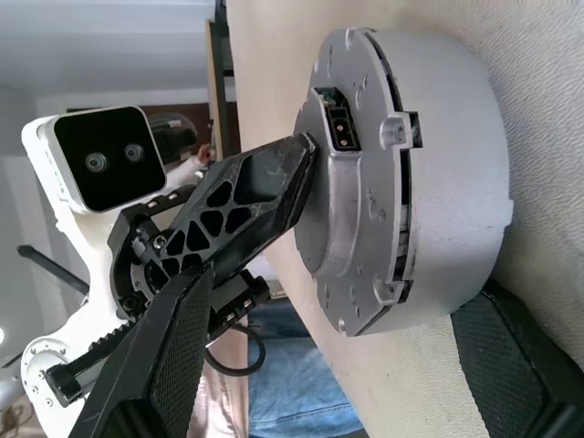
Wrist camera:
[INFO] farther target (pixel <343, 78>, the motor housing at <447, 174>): Pixel <343, 78>.
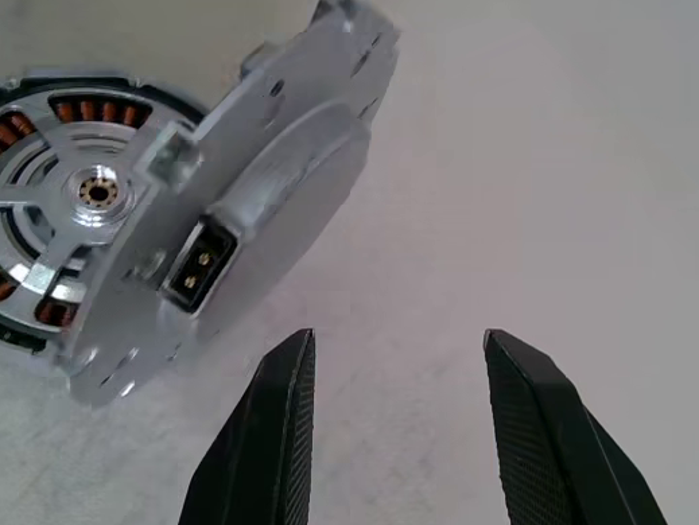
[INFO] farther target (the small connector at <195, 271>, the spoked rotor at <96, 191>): The spoked rotor.
